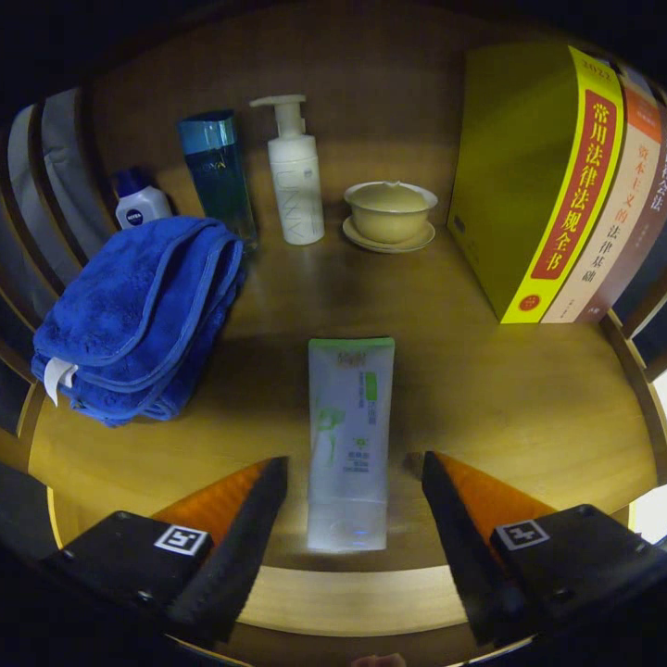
1. The countertop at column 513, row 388 from the tube at column 351, row 435, distance? No need to be exact.
116 millimeters
2. Do you know how wide the tube is? No need to be exact.
41 millimeters
